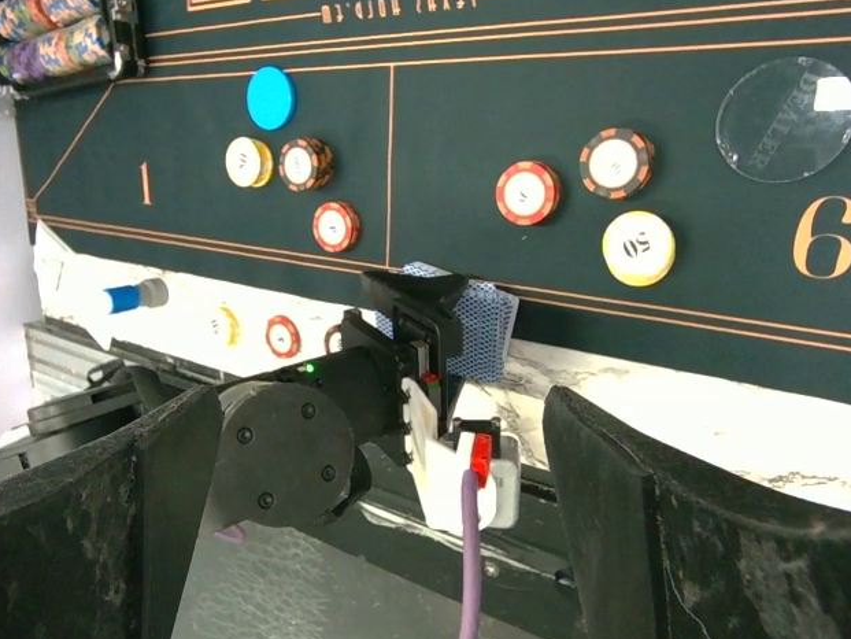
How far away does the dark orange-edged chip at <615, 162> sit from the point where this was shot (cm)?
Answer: Looking through the camera, the dark orange-edged chip at <615, 162> is about 34.7 cm away.
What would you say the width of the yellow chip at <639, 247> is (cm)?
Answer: The physical width of the yellow chip at <639, 247> comes out to 4.5 cm.
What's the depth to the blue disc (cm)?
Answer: The blue disc lies at roughly 49.4 cm from the camera.
